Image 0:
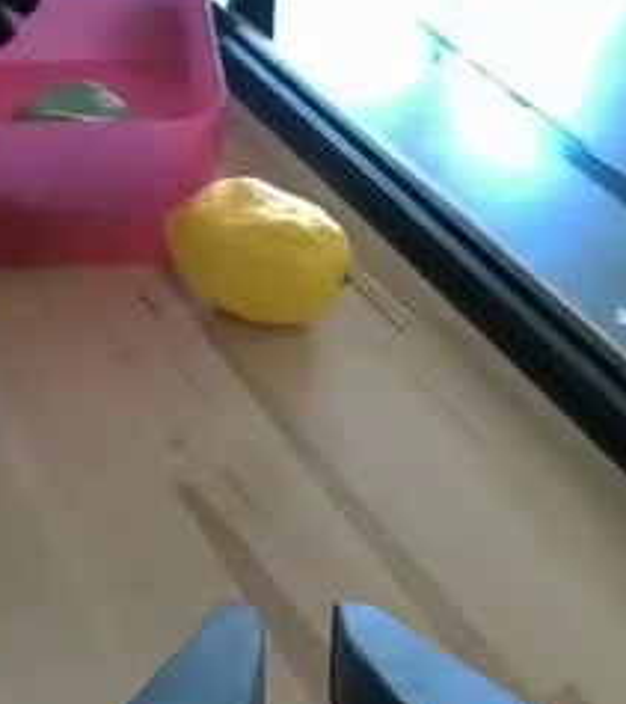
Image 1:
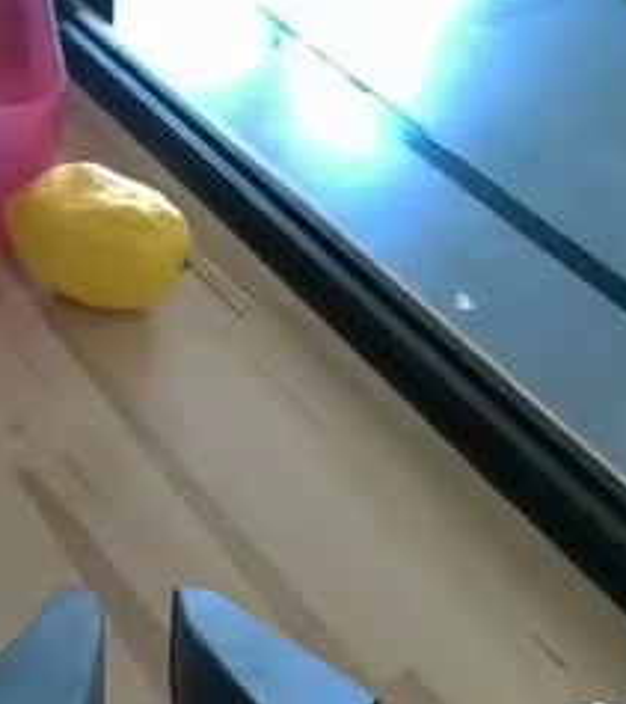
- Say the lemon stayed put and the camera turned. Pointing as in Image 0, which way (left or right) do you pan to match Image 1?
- Right
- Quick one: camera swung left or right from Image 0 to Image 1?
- Right
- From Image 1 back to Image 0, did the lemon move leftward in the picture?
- No
